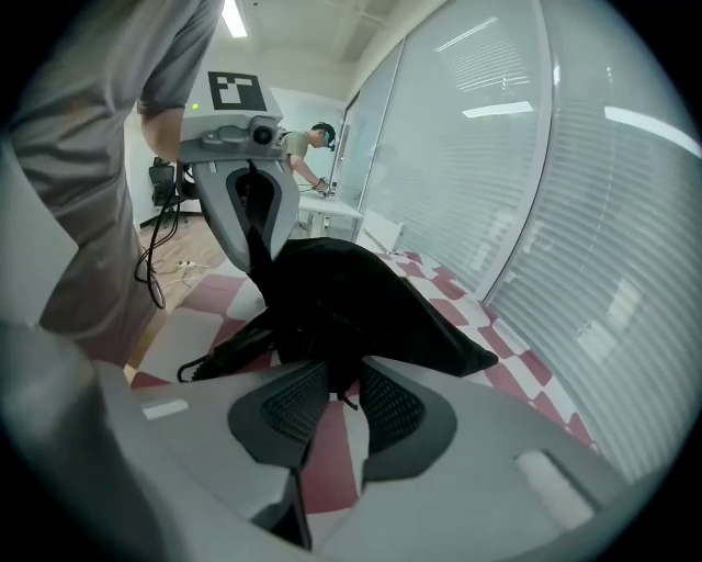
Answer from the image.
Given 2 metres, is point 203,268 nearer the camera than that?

yes

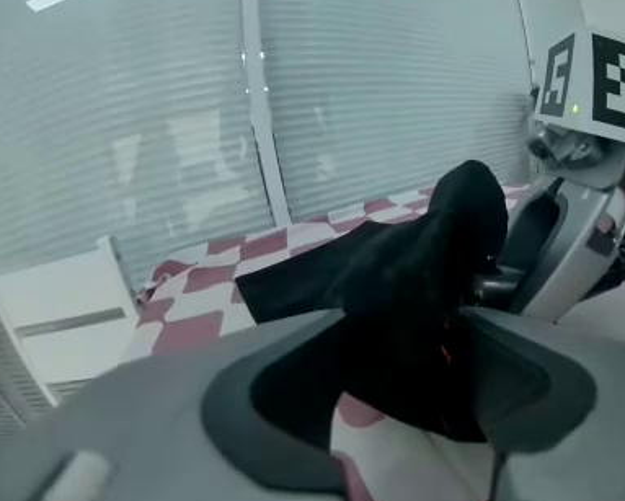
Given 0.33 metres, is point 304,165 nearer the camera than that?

no

